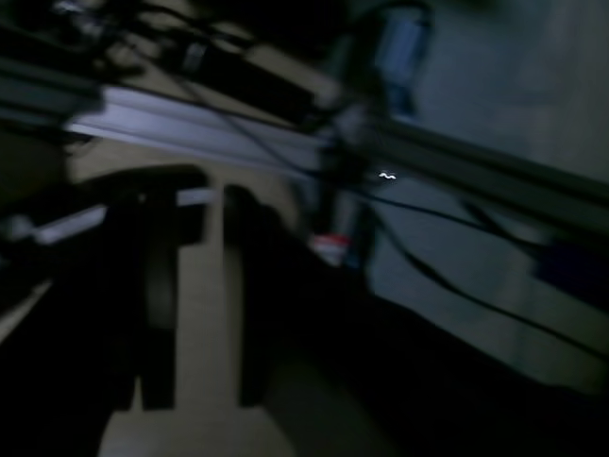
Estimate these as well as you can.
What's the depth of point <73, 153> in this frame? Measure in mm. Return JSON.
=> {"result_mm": 585}
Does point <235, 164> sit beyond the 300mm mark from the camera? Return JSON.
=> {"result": true}
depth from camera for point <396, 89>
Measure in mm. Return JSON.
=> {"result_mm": 744}
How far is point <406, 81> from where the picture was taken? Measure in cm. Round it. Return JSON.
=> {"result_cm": 75}
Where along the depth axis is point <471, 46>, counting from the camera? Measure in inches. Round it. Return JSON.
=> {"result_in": 33}
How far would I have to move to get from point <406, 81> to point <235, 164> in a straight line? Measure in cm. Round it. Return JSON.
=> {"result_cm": 27}
